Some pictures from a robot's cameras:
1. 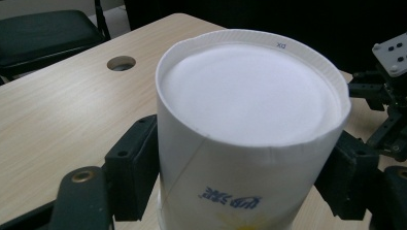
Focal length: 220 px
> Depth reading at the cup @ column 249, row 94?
6.7 centimeters
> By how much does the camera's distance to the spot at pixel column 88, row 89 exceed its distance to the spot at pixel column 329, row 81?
27.6 centimeters
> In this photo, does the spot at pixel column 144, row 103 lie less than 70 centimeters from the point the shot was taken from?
yes
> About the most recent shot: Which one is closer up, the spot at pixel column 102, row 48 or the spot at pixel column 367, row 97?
the spot at pixel column 367, row 97
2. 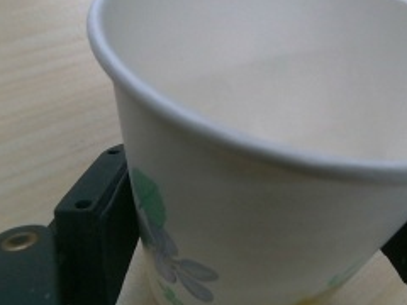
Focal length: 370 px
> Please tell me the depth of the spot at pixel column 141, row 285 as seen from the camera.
12.0 centimeters
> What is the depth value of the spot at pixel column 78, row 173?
14.3 centimeters
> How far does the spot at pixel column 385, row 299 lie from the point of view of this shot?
12.2 centimeters
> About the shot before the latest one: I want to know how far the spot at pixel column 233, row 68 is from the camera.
7.5 centimeters
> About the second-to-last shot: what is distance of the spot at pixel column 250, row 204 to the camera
6.3 centimeters
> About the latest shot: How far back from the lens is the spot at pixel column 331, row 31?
8.7 centimeters
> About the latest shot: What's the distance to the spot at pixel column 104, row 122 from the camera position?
15.8 centimeters
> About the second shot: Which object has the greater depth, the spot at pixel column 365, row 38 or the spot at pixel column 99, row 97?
the spot at pixel column 99, row 97
